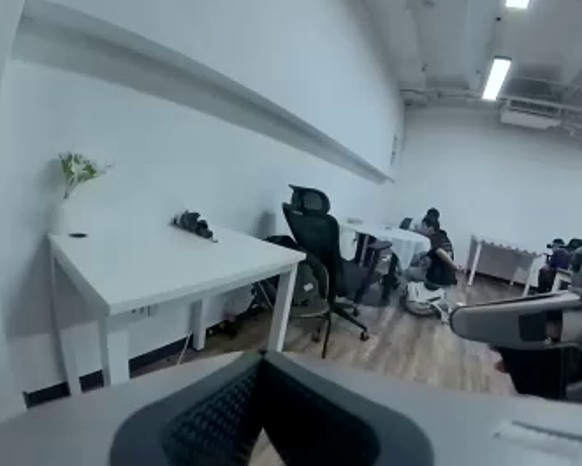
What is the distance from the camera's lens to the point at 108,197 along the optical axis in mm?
877

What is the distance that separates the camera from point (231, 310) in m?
1.695

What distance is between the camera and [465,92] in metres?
3.699

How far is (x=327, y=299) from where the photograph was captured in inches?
63.26

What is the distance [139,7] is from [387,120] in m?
3.579

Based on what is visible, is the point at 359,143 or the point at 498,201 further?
the point at 498,201

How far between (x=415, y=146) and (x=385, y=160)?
1369 millimetres

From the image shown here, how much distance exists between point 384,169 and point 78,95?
376.7cm

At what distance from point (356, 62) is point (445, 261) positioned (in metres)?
2.425

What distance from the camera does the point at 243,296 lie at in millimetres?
1779

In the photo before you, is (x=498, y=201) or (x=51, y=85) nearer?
(x=51, y=85)

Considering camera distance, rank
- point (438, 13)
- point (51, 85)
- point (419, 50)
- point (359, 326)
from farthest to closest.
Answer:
point (419, 50)
point (438, 13)
point (359, 326)
point (51, 85)

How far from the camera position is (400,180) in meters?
4.758

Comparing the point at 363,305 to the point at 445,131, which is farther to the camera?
the point at 445,131

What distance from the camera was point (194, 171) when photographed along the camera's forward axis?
1209 millimetres

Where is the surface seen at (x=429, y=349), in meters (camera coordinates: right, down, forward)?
(1.125, 0.930, 1.961)

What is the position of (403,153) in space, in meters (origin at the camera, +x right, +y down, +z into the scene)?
(2.130, -1.459, 4.731)

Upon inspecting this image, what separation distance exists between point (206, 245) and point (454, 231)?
15.361 ft

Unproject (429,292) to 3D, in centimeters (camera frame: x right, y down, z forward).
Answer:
(149.8, 64.6, 271.5)

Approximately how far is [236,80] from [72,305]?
1.189m

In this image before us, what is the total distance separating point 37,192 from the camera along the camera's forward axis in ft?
2.121

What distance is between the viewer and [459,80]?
11.580 feet

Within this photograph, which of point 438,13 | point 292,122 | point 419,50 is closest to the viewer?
point 292,122
